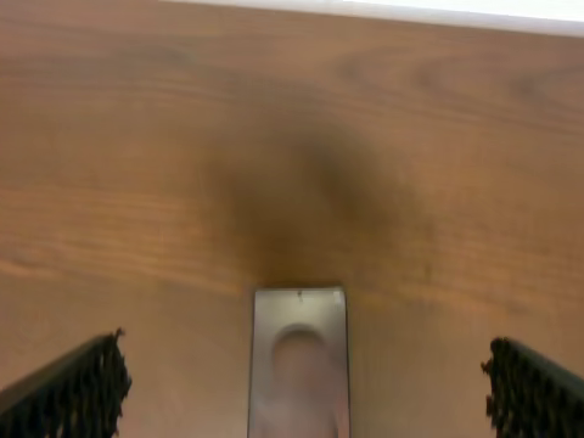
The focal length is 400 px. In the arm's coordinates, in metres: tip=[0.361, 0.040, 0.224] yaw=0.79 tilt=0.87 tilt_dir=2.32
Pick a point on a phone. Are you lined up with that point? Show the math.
Phone: pixel (298, 364)
Going straight down, the gripper lands at: (301, 381)
Error right in the picture ≈ -0.003 m
Error up in the picture ≈ 0.013 m
Picture right, in the arm's axes = (cos(yaw), sin(yaw)) = (cos(0.79), sin(0.79)) = (0.704, 0.710)
Picture up, in the arm's axes = (-sin(yaw), cos(yaw)) = (-0.710, 0.704)
Move = error right × picture right + error up × picture up = -0.003 × (0.704, 0.710) + 0.013 × (-0.710, 0.704) = (-0.011, 0.007) m
New position = tip + move = (0.361, 0.040) + (-0.011, 0.007) = (0.350, 0.047) m
Length of the move = √((-0.011)² + 0.007²) = 0.013 m
Lined up (within 0.02 m)? 0.013 < 0.02, so yes
